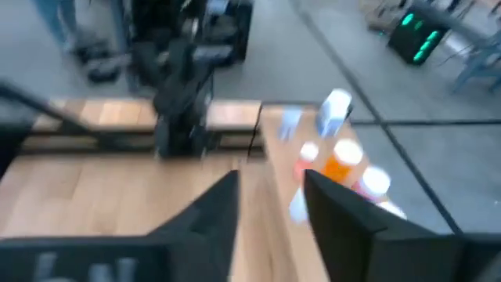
For this image, determine the depth of the white bottle seen at x=331, y=116. -> 46.7cm
How far should the jaws open to grab the white bottle seen at x=331, y=116? -> 4.8cm
What does the white bottle seen at x=331, y=116 measure lengthwise? -> 9.5cm
Give me the range from the camera to the white cap seen at x=308, y=153. -> 39.3cm
